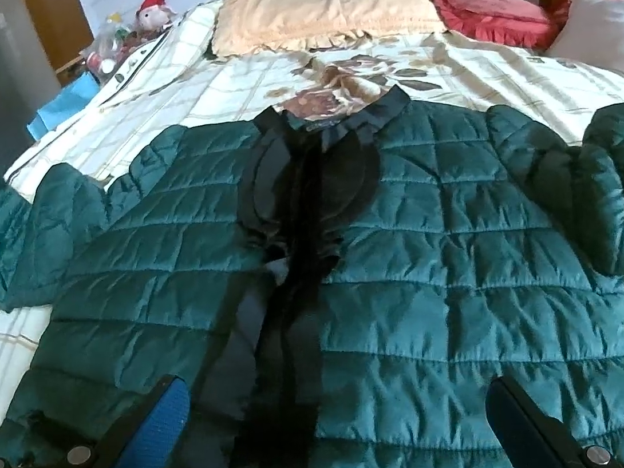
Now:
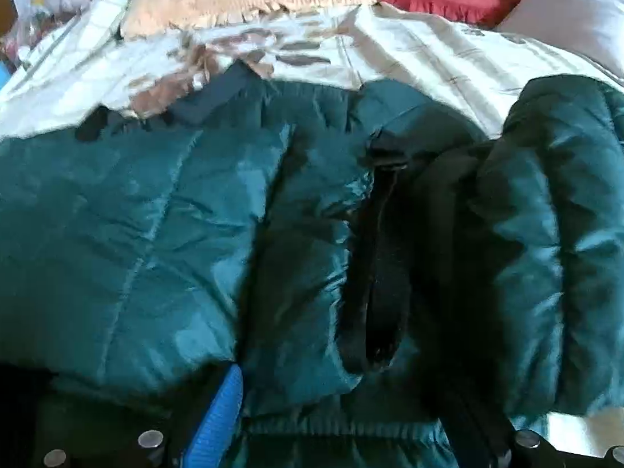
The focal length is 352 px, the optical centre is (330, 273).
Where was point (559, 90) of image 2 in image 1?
[614, 114]
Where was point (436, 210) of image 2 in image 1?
[560, 178]
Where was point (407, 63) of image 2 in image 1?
[500, 90]
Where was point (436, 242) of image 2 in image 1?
[564, 193]
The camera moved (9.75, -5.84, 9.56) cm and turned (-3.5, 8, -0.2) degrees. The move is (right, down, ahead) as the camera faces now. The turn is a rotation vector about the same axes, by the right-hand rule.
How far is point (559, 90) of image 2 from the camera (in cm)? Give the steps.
Same point in image 1: (614, 114)
Lens distortion: too large to triangulate
Estimated depth ≈ 12.7 cm
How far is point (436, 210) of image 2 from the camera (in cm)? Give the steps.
Same point in image 1: (560, 178)
Lens distortion: too large to triangulate
Estimated depth ≈ 13.5 cm
